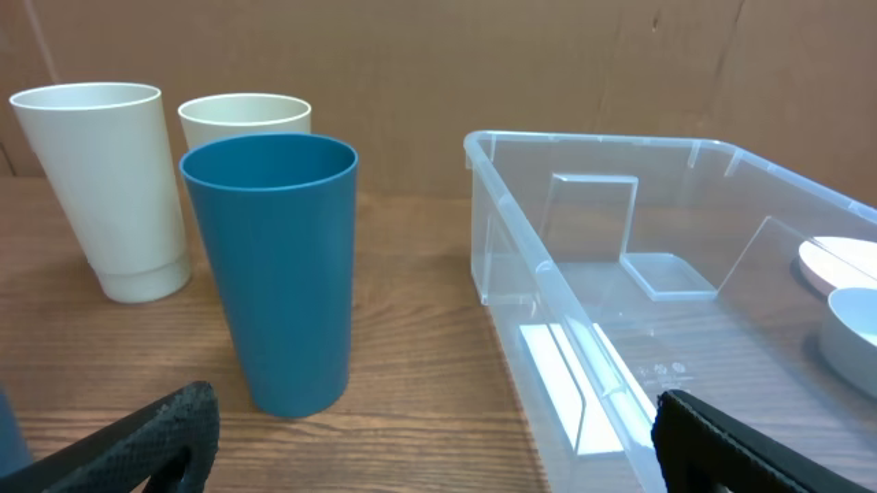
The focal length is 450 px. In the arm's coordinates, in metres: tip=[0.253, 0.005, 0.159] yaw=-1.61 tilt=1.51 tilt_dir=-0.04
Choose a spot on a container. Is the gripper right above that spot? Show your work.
Container: at (640, 232)
Spot straight below the gripper: below the image
Offset right in the image ~ 0.215 m
Offset up in the image ~ 0.339 m
Image right, in the arm's axes = (cos(yaw), sin(yaw)) = (cos(-1.61), sin(-1.61)) = (-0.039, -0.999)
Image up, in the arm's axes = (-sin(yaw), cos(yaw)) = (0.999, -0.039)
Move = offset right * image right + offset up * image up = 0.215 * (-0.039, -0.999) + 0.339 * (0.999, -0.039) = (0.330, -0.228) m
New position = tip + move = (0.253, 0.005) + (0.330, -0.228) = (0.583, -0.223) m
Distance to move = sqrt(0.330**2 + (-0.228)**2) = 0.401 m
Lined up (within 0.02 m)? 0.401 >= 0.02, so no
